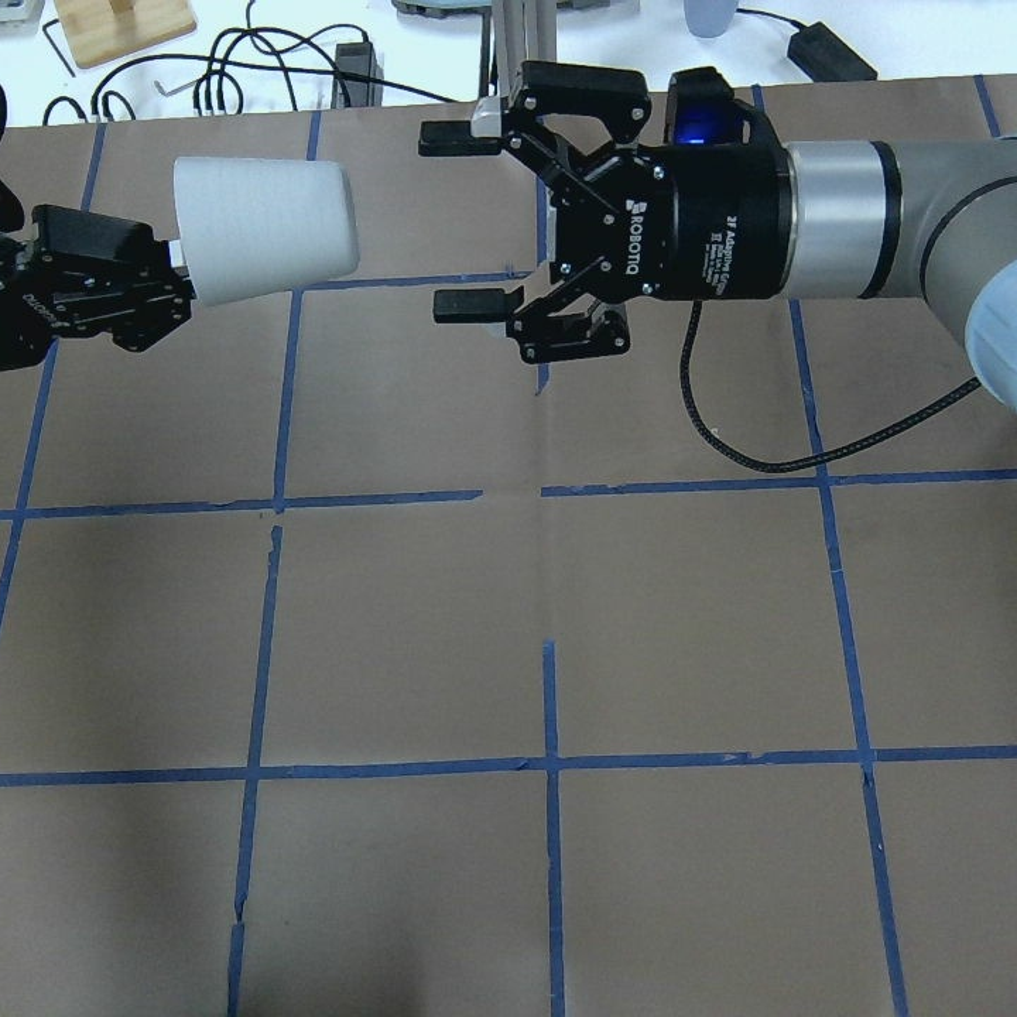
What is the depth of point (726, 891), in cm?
74.1
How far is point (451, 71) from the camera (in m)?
1.214
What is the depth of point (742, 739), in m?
0.786
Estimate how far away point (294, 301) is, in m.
0.986
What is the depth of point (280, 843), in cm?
77.0
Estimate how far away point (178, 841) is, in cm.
77.5
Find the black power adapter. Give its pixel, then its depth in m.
(825, 57), 1.153 m
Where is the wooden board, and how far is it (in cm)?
(96, 31), 126.2 cm
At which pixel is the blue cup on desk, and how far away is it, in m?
(706, 19), 1.187 m
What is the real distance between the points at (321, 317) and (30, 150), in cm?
42.1
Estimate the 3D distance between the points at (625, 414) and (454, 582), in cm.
22.2
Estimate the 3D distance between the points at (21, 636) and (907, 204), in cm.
77.5
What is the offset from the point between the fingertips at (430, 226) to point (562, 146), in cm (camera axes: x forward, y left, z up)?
-2.4, -6.5, 3.1
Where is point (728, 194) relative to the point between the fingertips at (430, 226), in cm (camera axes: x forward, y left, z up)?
-3.8, -14.0, 0.4
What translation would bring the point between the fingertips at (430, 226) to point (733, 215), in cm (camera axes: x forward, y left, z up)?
-3.7, -14.3, -0.5
